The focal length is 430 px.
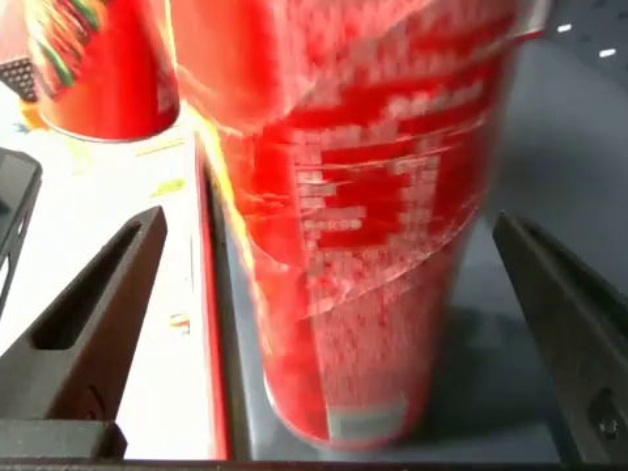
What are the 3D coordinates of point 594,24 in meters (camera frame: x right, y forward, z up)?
(0.206, 0.314, 0.156)

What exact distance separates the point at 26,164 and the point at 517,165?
0.513 m

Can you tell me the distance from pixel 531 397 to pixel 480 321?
4.0cm

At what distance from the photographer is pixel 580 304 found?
0.087m

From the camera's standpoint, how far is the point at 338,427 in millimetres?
148

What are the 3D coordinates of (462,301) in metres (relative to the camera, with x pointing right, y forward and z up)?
(0.076, 0.220, -0.034)

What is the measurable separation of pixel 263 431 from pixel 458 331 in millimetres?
103

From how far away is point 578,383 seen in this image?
0.288 feet

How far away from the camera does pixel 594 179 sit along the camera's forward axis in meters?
0.275

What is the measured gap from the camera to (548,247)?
10.4 cm

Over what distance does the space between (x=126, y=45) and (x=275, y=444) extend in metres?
0.186

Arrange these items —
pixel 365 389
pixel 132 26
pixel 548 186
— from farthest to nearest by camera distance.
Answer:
pixel 548 186
pixel 132 26
pixel 365 389

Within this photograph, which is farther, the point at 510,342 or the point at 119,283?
the point at 510,342

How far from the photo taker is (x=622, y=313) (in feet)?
0.277

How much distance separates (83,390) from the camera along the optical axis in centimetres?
7.4

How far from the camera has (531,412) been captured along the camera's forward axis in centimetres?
18.2

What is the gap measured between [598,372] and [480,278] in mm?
151

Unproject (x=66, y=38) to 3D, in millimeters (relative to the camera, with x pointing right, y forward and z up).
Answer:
(-108, 178, 85)

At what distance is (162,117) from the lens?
215mm

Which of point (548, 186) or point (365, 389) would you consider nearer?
point (365, 389)

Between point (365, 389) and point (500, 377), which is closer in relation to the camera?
point (365, 389)

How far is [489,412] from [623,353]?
4.77 inches

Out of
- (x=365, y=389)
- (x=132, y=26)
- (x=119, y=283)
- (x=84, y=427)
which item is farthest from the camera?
(x=132, y=26)
